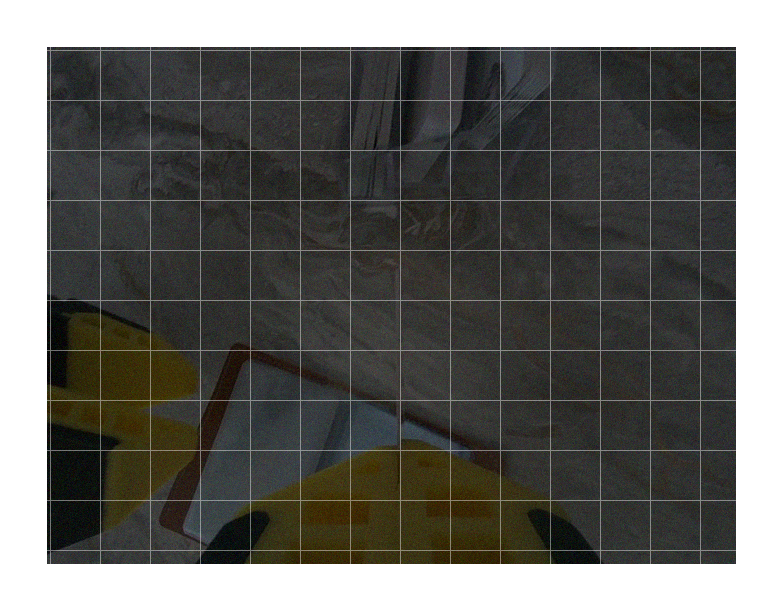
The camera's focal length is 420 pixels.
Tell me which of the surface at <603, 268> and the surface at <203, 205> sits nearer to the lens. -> That's the surface at <603, 268>.
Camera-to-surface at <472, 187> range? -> 21.3 cm or so.
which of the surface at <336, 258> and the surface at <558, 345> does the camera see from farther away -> The surface at <336, 258> is farther.
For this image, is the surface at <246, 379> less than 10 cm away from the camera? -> No.
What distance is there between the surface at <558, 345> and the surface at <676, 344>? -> 4.8 cm
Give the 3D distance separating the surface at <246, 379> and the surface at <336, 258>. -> That's roughly 8.5 cm.
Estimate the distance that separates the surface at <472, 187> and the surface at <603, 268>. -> I'd say 7.4 cm.
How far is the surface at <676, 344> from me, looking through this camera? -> 18.0 cm or so.
